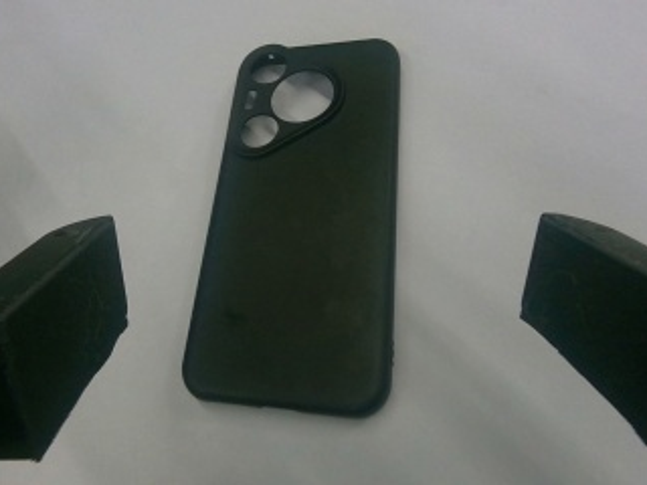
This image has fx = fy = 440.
Operator: Width of the phone please.
A. 4.6 cm
B. 7.7 cm
Robot: B.
